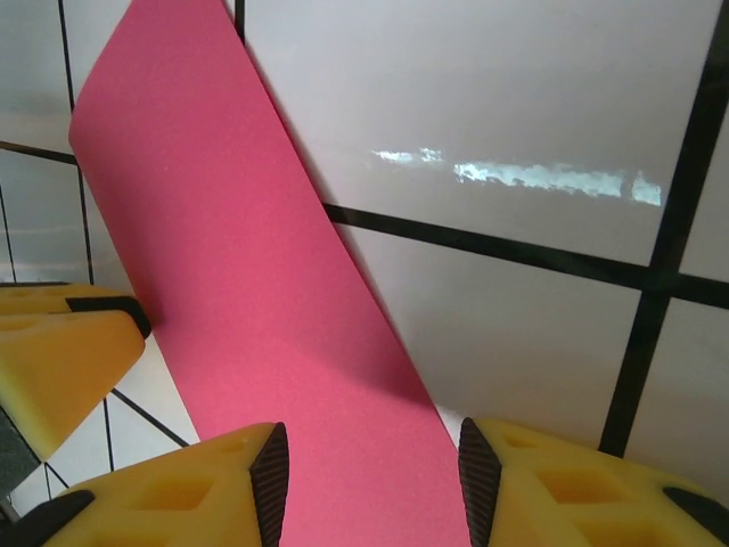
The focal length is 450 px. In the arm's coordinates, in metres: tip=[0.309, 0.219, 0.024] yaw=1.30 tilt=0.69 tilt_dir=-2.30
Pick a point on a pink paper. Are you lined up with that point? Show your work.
Pink paper: pixel (271, 331)
Going straight down, the gripper lands at: (408, 418)
Offset right in the picture ≈ -0.045 m
Offset up in the picture ≈ 0.015 m
Picture right, in the arm's axes = (cos(yaw), sin(yaw)) = (cos(1.30), sin(1.30)) = (0.267, 0.964)
Picture up, in the arm's axes = (-sin(yaw), cos(yaw)) = (-0.964, 0.267)
Move = offset right × picture right + offset up × picture up = -0.045 × (0.267, 0.964) + 0.015 × (-0.964, 0.267) = (-0.026, -0.039) m
New position = tip + move = (0.309, 0.219) + (-0.026, -0.039) = (0.283, 0.180) m
Distance to move = √((-0.026)² + (-0.039)²) = 0.047 m
Lined up (within 0.02 m)? 0.047 ≥ 0.02, so no
